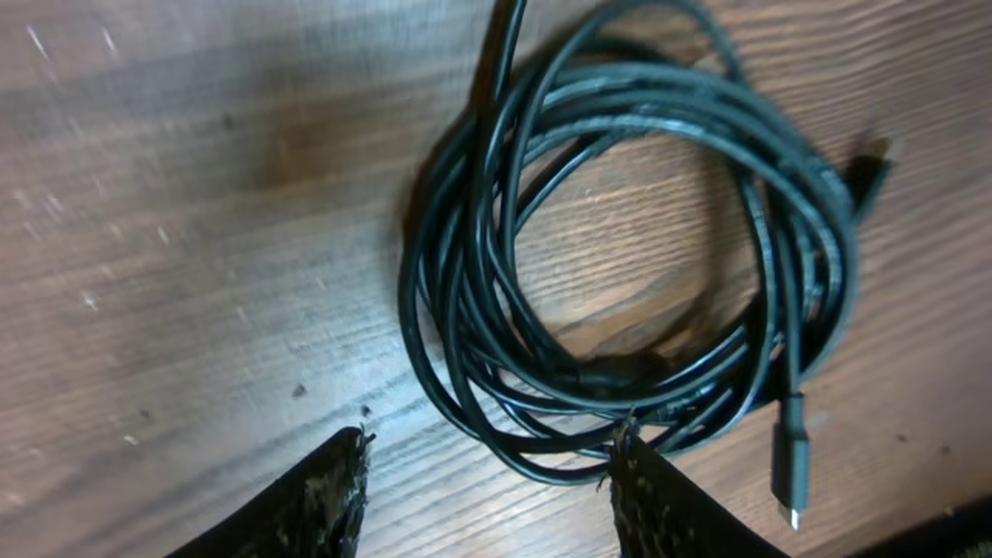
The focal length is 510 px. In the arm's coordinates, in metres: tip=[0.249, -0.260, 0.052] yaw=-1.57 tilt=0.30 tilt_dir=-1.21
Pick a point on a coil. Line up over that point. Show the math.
Coil: at (434, 287)
Spot straight below the gripper: (444, 339)
Error right in the picture ≈ -0.001 m
Error up in the picture ≈ 0.014 m
Picture right, in the arm's axes = (cos(yaw), sin(yaw)) = (cos(-1.57), sin(-1.57)) = (0.001, -1.000)
Picture up, in the arm's axes = (-sin(yaw), cos(yaw)) = (1.000, 0.001)
Move = error right × picture right + error up × picture up = -0.001 × (0.001, -1.000) + 0.014 × (1.000, 0.001) = (0.014, 0.001) m
New position = tip + move = (0.249, -0.260) + (0.014, 0.001) = (0.263, -0.259) m
Distance to move = √(0.014² + 0.001²) = 0.014 m
Already lined up (within 0.02 m)? 0.014 < 0.02, so yes
